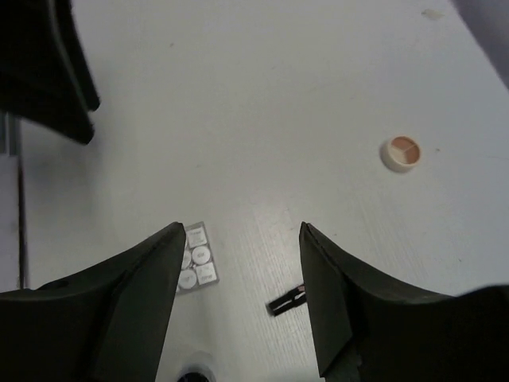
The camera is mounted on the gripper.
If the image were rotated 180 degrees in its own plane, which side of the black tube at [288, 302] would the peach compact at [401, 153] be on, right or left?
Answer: left
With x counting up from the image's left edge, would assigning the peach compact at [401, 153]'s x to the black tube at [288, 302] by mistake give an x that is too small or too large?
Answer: too large
